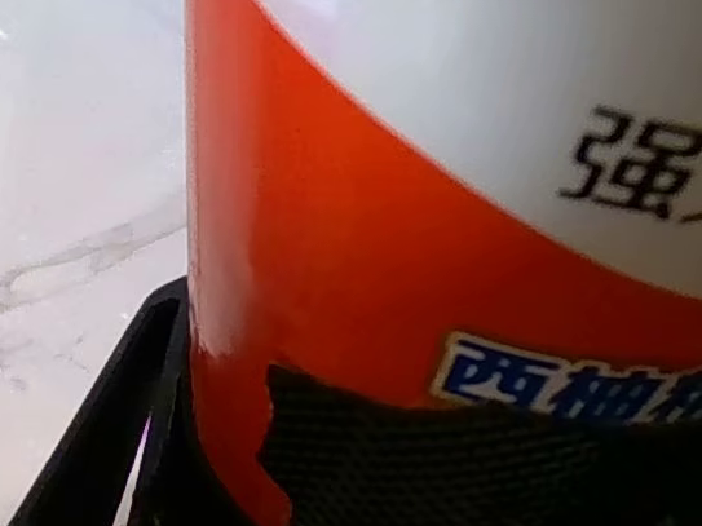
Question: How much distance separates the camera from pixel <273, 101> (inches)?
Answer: Close to 2.4 inches.

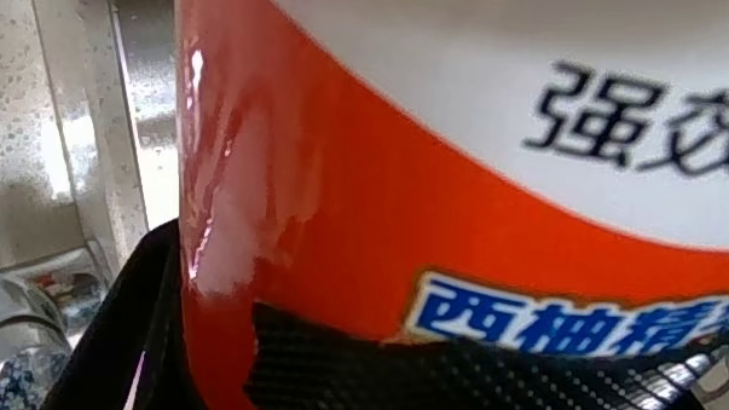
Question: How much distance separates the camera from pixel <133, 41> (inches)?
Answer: Close to 13.5 inches.

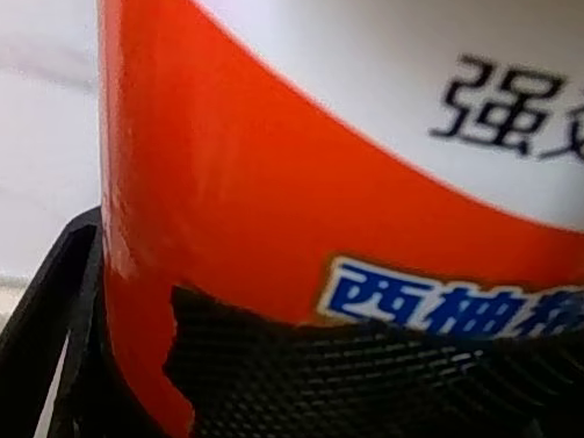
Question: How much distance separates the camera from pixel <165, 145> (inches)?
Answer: Close to 2.6 inches.

